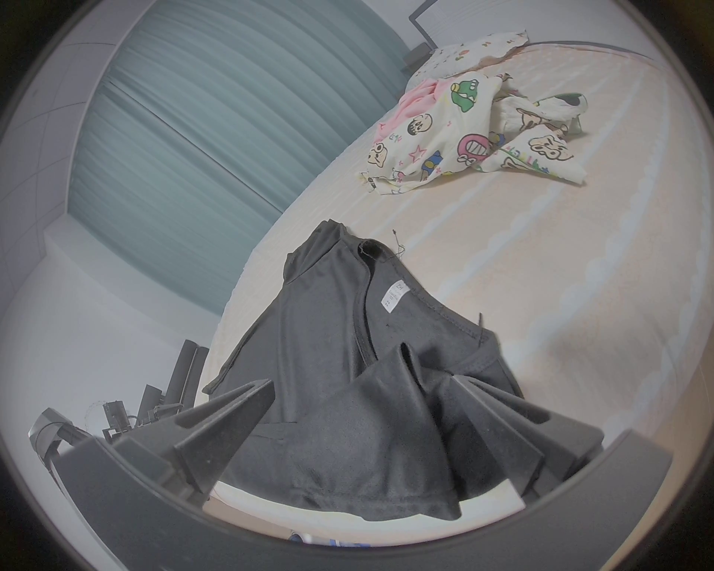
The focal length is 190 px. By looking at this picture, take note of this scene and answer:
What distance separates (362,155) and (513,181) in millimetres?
609

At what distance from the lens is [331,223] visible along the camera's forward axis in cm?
35.1

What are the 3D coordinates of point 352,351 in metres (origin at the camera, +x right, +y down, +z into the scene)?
(-0.004, 0.064, 0.181)

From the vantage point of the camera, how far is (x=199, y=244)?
154.5 cm

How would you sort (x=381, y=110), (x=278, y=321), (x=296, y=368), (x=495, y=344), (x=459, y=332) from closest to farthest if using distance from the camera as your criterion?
(x=495, y=344), (x=459, y=332), (x=296, y=368), (x=278, y=321), (x=381, y=110)

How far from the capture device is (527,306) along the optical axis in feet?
0.336

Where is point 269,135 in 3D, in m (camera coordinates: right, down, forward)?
(-0.656, -1.120, 1.133)

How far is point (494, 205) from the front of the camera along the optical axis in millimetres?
160

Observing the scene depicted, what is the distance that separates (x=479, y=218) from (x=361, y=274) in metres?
0.150

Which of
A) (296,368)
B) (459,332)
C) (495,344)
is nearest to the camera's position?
(495,344)

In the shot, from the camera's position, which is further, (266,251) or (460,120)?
(266,251)

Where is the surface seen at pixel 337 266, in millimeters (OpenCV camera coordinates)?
(-30, -29, 290)

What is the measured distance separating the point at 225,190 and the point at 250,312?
1417 mm

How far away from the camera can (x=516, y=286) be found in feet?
0.376

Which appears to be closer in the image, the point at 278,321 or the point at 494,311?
the point at 494,311

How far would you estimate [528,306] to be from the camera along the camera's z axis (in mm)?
102

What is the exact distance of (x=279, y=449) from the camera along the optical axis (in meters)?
0.165

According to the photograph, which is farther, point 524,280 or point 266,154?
point 266,154

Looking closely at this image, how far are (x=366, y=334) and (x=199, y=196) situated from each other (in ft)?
6.364

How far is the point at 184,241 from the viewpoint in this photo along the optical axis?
1478 millimetres

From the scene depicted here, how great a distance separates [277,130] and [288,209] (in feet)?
2.207

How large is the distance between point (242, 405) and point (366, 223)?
0.299 m

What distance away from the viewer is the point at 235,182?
1298 millimetres
